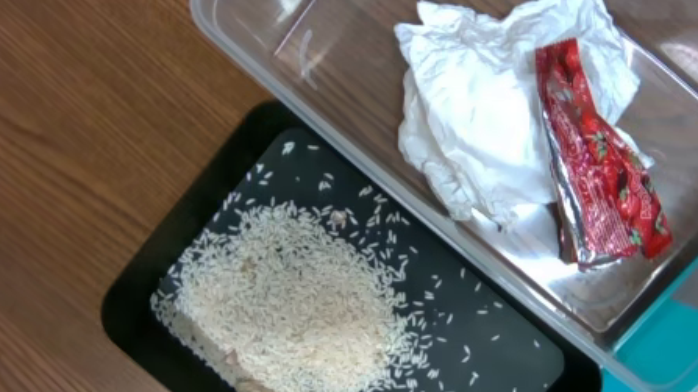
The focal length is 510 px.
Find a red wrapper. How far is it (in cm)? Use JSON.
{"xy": [603, 161], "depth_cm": 28.5}
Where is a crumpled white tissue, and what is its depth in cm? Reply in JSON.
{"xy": [486, 116], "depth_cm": 29.9}
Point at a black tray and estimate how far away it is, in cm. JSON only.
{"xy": [135, 306], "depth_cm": 34.3}
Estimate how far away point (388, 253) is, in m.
0.341
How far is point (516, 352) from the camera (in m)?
0.342
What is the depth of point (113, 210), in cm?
34.9
